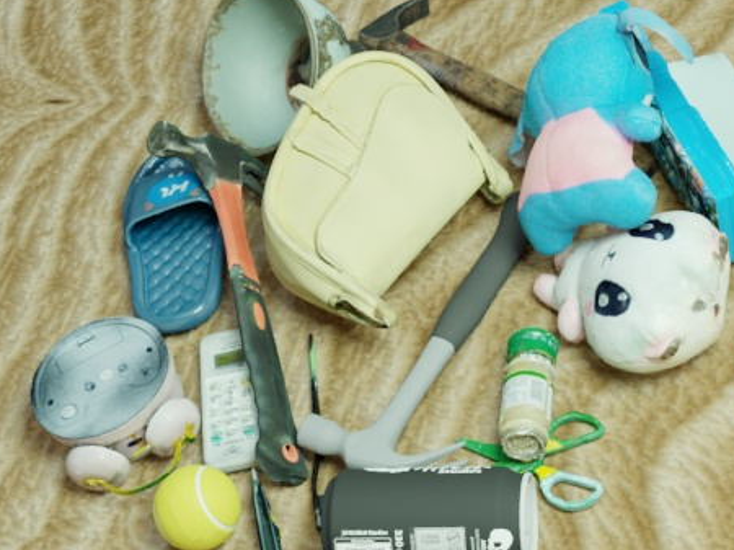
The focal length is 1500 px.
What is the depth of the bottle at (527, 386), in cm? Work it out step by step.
Edges: (533, 327), (521, 462)
True size across the line of sight ≈ 10.4 cm
Size in the image = √((533 − 521)² + (462 − 327)²) = 136 px
Distance = focal length × true size ÷ size in the image = 1500 × 10.4 ÷ 136 = 114.7 cm
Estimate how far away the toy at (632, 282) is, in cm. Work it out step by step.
Edges: (532, 292), (728, 292)
True size across the line of sight ≈ 15.4 cm
Size in the image = 728 − 532 = 196 px
Distance = focal length × true size ÷ size in the image = 1500 × 15.4 ÷ 196 = 117.9 cm
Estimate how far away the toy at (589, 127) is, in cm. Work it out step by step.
Edges: (622, 1), (560, 254)
True size across the line of sight ≈ 20.7 cm
Size in the image = √((622 − 560)² + (254 − 1)²) = 260 px
Distance = focal length × true size ÷ size in the image = 1500 × 20.7 ÷ 260 = 119.4 cm
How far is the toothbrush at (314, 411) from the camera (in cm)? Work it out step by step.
Edges: (313, 335), (317, 531)
True size across the line of sight ≈ 15.5 cm
Size in the image = √((317 − 313)² + (531 − 335)²) = 196 px
Distance = focal length × true size ÷ size in the image = 1500 × 15.5 ÷ 196 = 118.6 cm
